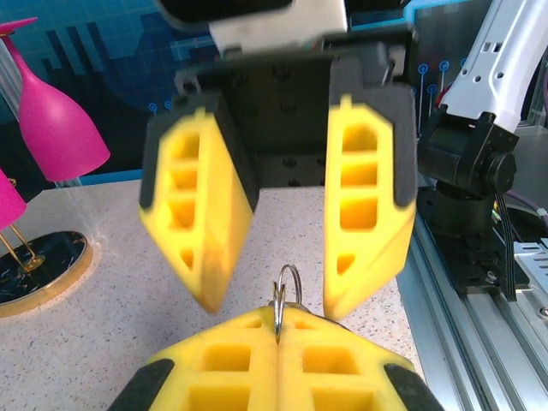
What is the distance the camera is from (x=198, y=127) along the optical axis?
0.369ft

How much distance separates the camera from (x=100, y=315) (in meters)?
0.398

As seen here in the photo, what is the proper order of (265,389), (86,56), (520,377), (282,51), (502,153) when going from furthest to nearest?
(86,56) > (502,153) > (520,377) > (282,51) > (265,389)

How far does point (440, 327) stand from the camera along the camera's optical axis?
1.042 ft

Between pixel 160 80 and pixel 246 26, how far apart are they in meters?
0.607

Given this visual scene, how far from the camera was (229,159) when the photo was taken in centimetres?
12.6

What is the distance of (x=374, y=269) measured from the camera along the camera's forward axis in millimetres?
93

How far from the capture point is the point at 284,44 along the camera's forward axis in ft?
0.433

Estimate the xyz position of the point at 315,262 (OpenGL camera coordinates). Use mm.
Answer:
(52, -71, -415)

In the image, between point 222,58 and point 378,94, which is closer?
point 378,94

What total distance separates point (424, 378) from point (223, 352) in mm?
271

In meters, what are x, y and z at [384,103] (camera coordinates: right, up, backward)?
(0.033, 0.031, -0.100)

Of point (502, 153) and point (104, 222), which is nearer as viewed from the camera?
point (502, 153)

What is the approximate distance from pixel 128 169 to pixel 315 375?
817 mm

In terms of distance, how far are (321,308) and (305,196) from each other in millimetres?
228

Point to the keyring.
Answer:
(287, 292)

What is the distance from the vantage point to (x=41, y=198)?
0.714 meters

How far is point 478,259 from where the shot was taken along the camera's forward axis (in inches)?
14.01
